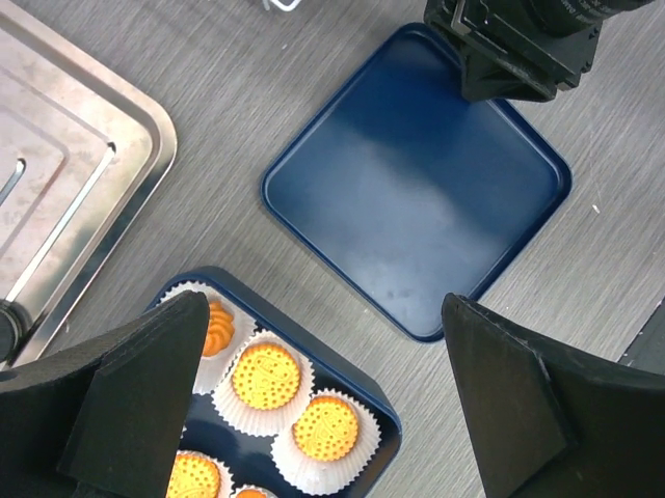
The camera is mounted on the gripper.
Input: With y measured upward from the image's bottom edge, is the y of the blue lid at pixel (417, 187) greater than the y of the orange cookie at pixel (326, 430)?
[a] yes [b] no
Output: a
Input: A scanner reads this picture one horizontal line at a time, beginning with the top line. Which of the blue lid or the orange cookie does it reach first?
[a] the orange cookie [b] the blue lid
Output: b
